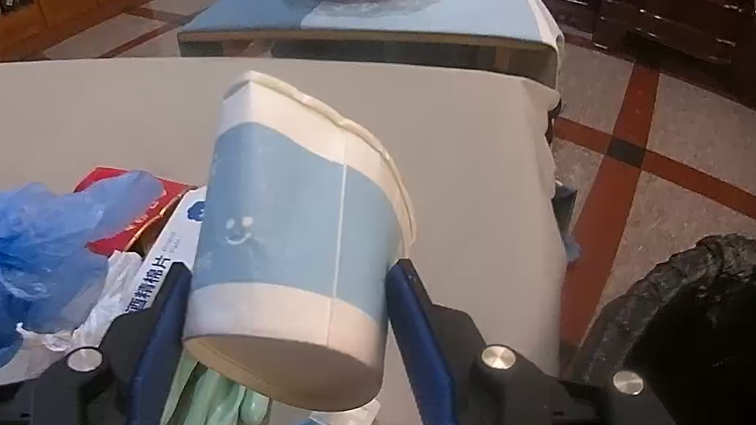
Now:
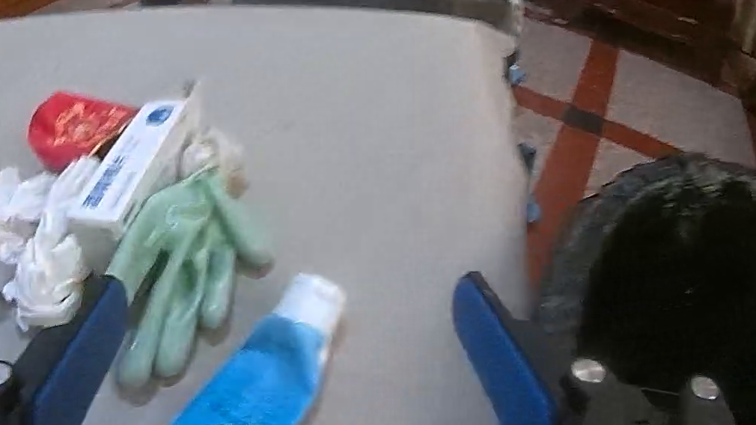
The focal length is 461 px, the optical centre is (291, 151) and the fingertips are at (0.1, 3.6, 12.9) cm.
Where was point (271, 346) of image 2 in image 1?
out of view
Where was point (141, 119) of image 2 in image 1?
[184, 211]
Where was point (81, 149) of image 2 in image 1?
[125, 234]
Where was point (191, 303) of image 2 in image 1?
[231, 404]
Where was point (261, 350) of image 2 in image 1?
out of view
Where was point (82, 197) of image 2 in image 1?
[128, 297]
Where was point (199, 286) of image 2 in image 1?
[239, 390]
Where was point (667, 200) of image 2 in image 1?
[701, 290]
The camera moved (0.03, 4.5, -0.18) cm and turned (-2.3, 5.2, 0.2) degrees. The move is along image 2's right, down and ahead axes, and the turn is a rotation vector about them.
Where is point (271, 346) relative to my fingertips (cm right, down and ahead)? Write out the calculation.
In image 1: out of view, so can't triangulate
Depth ≈ 18.8 cm
Right of the camera ≈ -0.9 cm
Down from the camera ≈ 8.5 cm
Offset = (right, down, depth) - fingertips = (-0.9, 8.5, 18.8) - (0.1, 3.6, 12.9) = (-1.0, 4.9, 5.9) cm
Is that point where the fingertips would close? no
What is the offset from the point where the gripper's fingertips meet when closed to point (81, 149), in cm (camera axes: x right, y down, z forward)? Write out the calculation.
In image 1: (125, 234)
Lens distortion: too large to triangulate
Depth ≈ 29.4 cm
Right of the camera ≈ -14.4 cm
Down from the camera ≈ -0.2 cm
Offset = (right, down, depth) - fingertips = (-14.4, -0.2, 29.4) - (0.1, 3.6, 12.9) = (-14.5, -3.8, 16.5) cm
Is that point where the fingertips would close? no
